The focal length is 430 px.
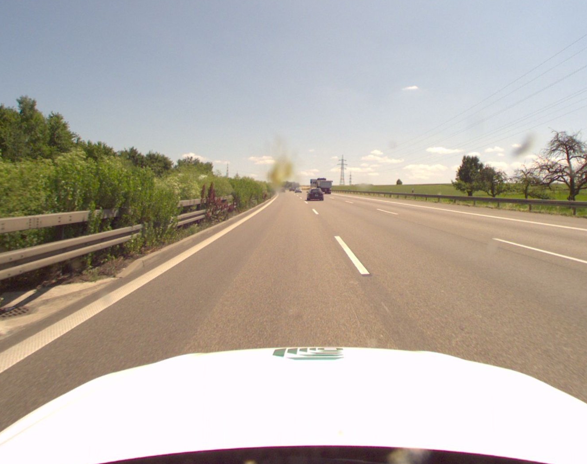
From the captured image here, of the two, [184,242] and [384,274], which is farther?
[184,242]

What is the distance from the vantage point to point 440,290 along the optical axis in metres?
6.30

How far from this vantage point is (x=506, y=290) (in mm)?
6125

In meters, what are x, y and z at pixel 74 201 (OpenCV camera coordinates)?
(-3.89, -0.57, 7.75)

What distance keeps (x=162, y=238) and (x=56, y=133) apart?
54322 millimetres

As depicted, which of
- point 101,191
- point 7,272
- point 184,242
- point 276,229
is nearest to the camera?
point 7,272

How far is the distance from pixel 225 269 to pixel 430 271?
3.71m

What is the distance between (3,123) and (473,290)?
177 feet

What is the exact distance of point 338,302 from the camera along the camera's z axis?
19.0 ft

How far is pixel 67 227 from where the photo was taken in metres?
7.67

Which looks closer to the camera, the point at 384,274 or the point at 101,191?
the point at 384,274

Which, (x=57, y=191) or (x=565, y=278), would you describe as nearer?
(x=565, y=278)

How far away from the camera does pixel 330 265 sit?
8366 millimetres

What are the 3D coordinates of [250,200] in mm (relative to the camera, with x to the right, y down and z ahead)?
(-3014, -2273, 30570)

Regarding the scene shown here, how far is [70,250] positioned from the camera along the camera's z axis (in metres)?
7.19

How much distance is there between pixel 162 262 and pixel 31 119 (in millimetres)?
49877

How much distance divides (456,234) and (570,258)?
15.1ft

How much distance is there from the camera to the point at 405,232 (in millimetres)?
14098

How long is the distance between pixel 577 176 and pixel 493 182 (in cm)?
1923

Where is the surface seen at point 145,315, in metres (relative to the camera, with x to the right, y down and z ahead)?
(-1.79, 0.98, 5.41)

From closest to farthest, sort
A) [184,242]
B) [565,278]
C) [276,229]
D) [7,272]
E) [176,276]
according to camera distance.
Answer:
[7,272], [565,278], [176,276], [184,242], [276,229]

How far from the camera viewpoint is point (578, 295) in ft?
19.0

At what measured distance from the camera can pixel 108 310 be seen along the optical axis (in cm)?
566
